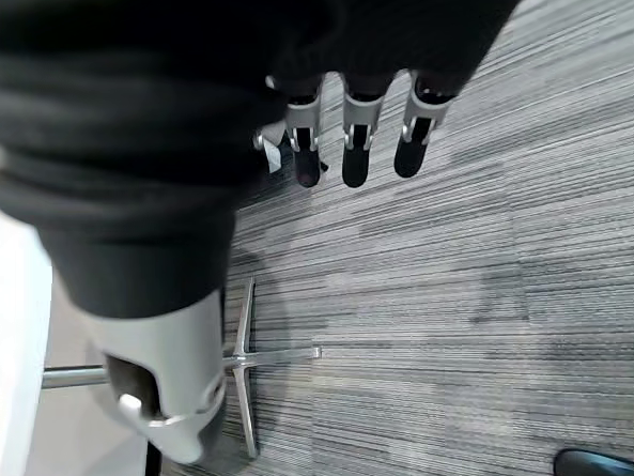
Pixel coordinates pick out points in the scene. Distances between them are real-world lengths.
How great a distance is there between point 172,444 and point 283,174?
2.650ft

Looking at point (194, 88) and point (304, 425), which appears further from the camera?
point (304, 425)

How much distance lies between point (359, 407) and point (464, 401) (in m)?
0.198

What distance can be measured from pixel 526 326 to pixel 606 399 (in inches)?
5.03

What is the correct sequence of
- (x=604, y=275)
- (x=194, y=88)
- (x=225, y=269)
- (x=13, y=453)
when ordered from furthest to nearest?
(x=604, y=275), (x=13, y=453), (x=225, y=269), (x=194, y=88)

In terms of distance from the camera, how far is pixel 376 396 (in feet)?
2.153

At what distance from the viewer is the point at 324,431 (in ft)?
2.297

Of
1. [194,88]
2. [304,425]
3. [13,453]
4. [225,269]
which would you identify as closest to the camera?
[194,88]

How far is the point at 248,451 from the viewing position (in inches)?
30.90

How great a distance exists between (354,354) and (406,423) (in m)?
0.150

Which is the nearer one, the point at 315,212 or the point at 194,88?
the point at 194,88

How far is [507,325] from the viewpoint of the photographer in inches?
22.13

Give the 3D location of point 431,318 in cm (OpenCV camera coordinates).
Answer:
(20.7, 14.6, 62.9)

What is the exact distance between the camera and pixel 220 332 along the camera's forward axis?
97mm

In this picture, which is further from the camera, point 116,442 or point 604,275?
point 116,442

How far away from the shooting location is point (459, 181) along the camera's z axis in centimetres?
65.2

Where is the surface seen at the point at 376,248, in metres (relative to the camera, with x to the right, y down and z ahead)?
(0.124, 0.023, 0.716)

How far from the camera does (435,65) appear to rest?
0.249 ft

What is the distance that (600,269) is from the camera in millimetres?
515

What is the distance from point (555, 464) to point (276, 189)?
2.444 ft

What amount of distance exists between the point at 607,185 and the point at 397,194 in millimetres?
320

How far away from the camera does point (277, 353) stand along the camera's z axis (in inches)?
30.67

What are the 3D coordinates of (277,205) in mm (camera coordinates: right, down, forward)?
(-104, -84, 876)
